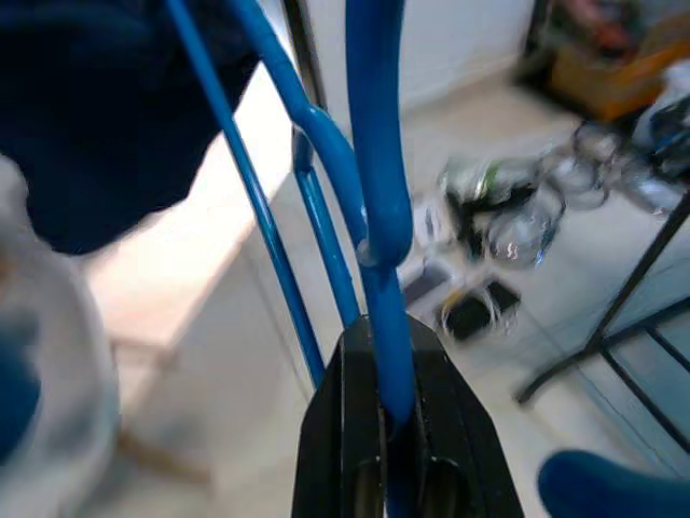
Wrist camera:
[request] Estimate the distance between the camera and the spot at pixel <625, 414>. Use mm.
[reply] 725
[request] Estimate depth: the spot at pixel <619, 22>. Use mm.
[reply] 1012
[request] how far between the spot at pixel <413, 322> and the spot at pixel <648, 393>
Use mm.
[reply] 835
[request] How far into the scene is the spot at pixel <616, 163>, counting from the camera (mm)?
[reply] 996
[request] what is distance of the spot at pixel <460, 192> to the camera
Use mm.
[reply] 996
[request] How far does the spot at pixel <648, 393> lie from the point of view of this shot (mm)?
[reply] 723
